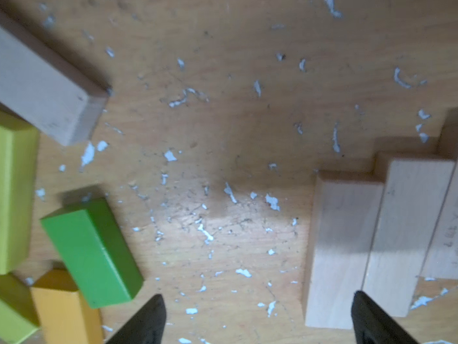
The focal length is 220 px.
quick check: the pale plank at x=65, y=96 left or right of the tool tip left
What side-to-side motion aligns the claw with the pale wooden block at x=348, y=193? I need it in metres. 0.046 metres right
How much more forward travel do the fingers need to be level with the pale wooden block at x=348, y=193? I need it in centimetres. 3.0 centimetres
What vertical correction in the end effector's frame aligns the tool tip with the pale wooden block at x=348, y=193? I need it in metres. 0.035 metres up
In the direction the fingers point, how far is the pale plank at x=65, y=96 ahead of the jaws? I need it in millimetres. 38 millimetres
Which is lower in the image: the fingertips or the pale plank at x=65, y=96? the fingertips
